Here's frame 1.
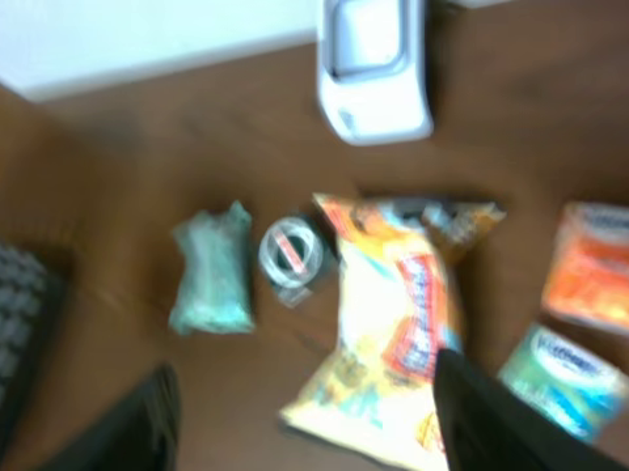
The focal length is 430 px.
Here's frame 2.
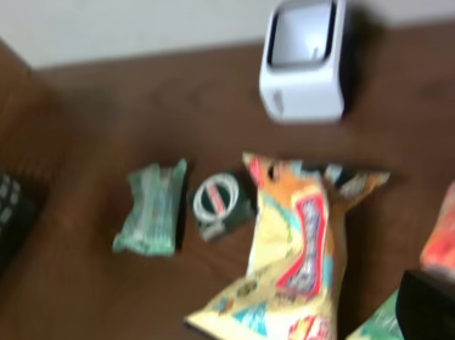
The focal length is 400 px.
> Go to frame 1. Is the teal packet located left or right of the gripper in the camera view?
right
